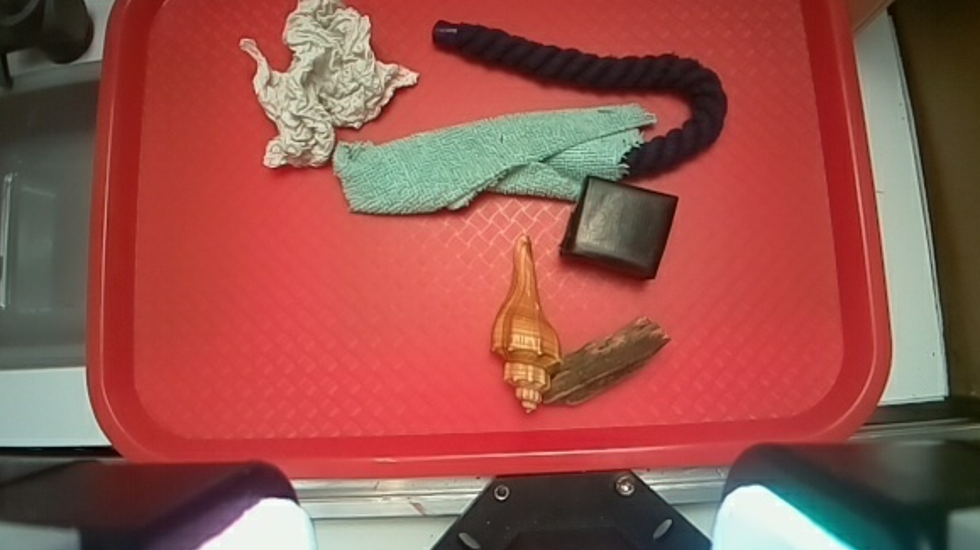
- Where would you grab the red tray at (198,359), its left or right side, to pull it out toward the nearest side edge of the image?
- left
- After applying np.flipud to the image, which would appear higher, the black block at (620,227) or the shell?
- the shell
